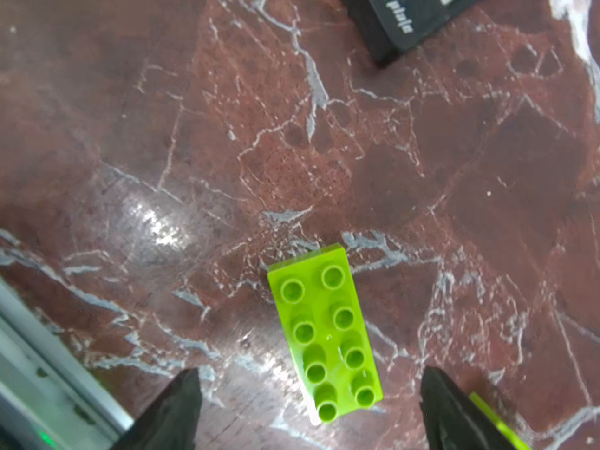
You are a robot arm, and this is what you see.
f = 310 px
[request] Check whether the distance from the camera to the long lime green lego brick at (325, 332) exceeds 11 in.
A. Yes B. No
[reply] B. No
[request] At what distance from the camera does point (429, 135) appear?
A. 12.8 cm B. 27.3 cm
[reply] A. 12.8 cm
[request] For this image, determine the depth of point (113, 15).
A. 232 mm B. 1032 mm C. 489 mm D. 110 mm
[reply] D. 110 mm
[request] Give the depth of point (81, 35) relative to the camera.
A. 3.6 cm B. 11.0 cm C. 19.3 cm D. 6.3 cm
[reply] B. 11.0 cm
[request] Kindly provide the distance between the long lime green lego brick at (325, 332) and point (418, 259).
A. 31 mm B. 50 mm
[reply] B. 50 mm
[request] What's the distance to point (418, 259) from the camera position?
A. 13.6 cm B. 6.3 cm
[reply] A. 13.6 cm
